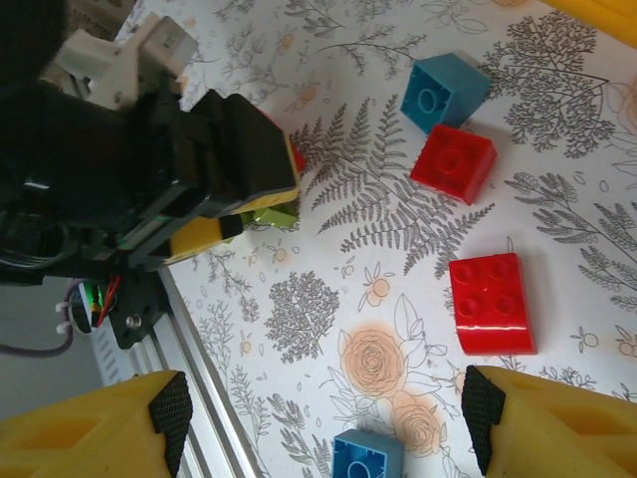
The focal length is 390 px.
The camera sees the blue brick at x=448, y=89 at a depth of 7.7 inches.
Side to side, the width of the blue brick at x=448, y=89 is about 1.6 inches.
